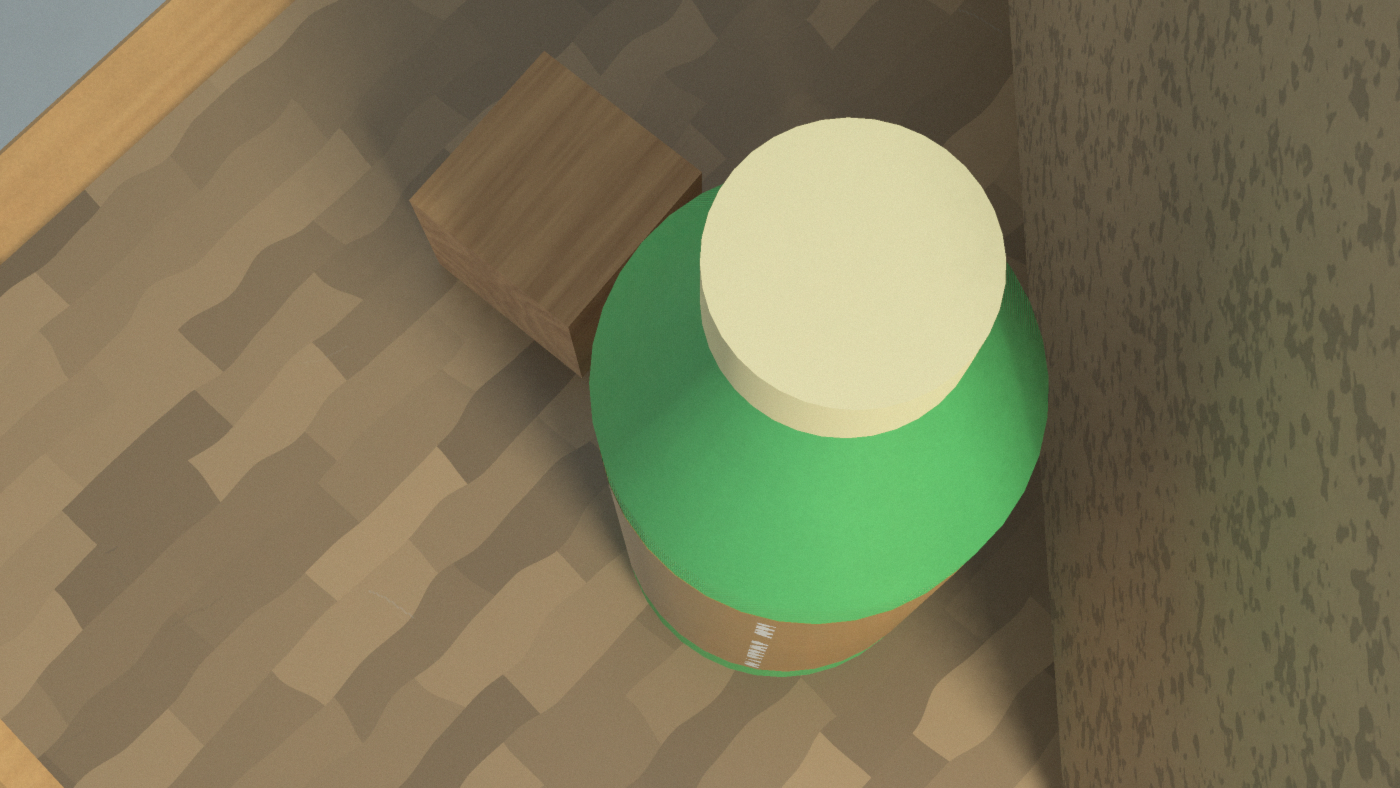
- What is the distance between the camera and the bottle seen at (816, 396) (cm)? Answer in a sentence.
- The bottle seen at (816, 396) sits 16.6 centimetres from the camera.
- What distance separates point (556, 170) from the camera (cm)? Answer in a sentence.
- Measured from the camera, point (556, 170) is 30.3 centimetres away.
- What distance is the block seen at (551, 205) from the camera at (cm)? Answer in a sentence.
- Along the camera's viewing axis, the block seen at (551, 205) is 30.1 centimetres out.
